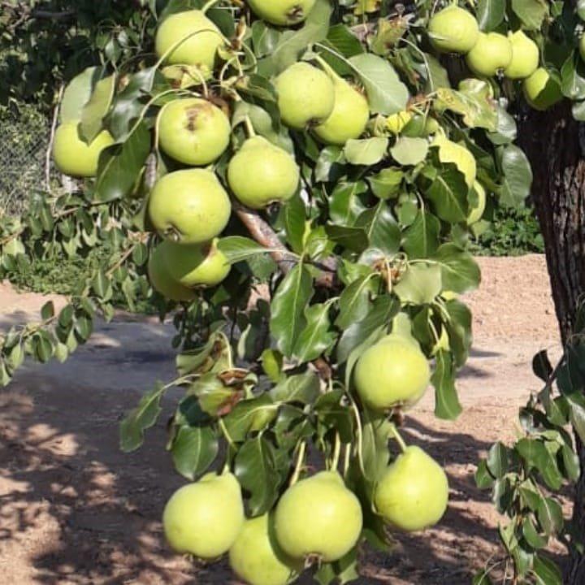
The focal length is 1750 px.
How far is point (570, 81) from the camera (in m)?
1.855
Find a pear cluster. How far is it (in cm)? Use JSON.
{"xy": [495, 53], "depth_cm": 170.3}
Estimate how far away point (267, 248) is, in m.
1.388
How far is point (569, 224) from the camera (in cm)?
242.1
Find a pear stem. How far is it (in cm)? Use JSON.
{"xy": [298, 463], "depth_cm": 133.7}
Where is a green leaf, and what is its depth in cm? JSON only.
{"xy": [291, 308], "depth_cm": 137.7}
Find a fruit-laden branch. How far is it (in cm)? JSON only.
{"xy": [278, 245], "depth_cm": 140.1}
